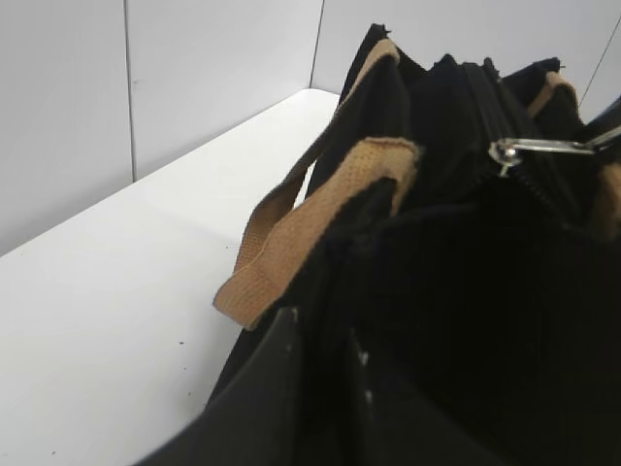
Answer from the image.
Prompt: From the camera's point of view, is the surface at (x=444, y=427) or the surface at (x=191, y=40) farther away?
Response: The surface at (x=191, y=40)

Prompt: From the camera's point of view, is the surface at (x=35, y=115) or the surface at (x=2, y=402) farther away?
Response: The surface at (x=35, y=115)

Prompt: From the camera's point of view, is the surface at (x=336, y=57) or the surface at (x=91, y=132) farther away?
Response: The surface at (x=336, y=57)

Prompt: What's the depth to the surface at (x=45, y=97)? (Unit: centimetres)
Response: ~44.9 cm

